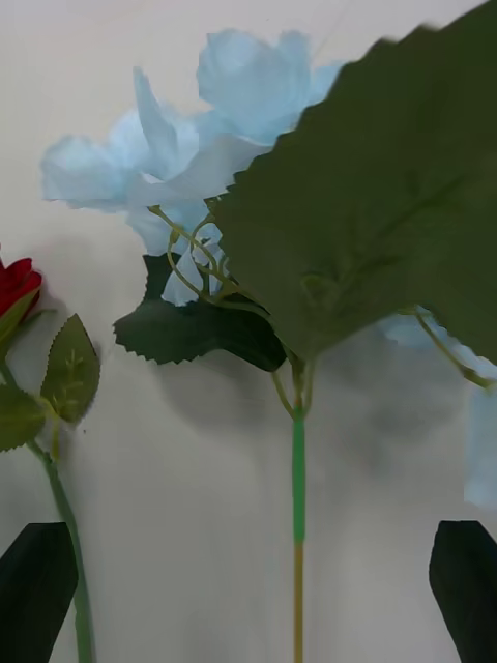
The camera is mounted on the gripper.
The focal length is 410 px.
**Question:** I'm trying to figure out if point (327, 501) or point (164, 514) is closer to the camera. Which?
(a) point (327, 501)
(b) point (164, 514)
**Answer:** (a) point (327, 501)

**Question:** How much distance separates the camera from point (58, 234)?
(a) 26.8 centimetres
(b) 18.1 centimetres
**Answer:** (a) 26.8 centimetres

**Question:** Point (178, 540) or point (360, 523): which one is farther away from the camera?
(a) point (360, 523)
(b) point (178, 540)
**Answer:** (b) point (178, 540)

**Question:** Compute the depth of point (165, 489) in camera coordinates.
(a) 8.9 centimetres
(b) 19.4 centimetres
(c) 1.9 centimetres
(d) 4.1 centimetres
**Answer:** (b) 19.4 centimetres

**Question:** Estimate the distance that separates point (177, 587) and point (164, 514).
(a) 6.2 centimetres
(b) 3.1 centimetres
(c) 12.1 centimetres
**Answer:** (b) 3.1 centimetres

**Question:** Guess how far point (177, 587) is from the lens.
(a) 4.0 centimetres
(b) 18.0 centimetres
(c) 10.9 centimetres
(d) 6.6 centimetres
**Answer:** (b) 18.0 centimetres

